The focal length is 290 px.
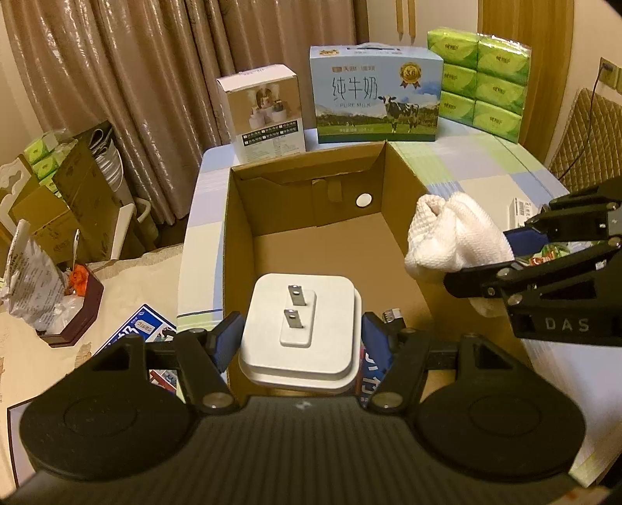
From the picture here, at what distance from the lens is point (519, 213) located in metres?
0.385

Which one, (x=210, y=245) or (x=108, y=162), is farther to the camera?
(x=108, y=162)

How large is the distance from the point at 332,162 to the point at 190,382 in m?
0.341

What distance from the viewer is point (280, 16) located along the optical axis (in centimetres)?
100.9

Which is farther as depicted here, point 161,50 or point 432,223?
point 161,50

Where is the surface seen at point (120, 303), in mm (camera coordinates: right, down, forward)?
(-540, 169, 725)

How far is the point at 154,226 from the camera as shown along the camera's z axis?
1.476m

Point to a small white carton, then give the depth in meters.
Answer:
(264, 113), 0.486 meters

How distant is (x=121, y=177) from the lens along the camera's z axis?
120.6cm

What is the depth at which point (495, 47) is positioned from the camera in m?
0.430

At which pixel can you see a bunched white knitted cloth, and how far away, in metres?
(451,233), 0.146 metres

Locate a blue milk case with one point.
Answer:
(373, 93)

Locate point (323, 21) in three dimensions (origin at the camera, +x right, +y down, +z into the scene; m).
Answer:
(0.098, -1.098, 1.102)

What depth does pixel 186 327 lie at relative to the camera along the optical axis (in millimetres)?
358

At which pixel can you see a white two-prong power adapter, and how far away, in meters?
[299, 330], 0.132 meters

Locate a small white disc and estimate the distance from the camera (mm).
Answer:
[364,200], 434 mm

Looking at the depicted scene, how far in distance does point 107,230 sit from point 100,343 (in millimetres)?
520

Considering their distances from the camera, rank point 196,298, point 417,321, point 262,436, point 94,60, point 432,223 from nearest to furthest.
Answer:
point 262,436 < point 432,223 < point 417,321 < point 196,298 < point 94,60

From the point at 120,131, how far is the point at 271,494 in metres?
1.606

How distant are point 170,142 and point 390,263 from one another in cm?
143.7

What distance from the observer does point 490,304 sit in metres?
0.145

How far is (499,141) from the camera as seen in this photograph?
1.902ft

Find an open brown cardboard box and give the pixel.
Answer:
(307, 218)
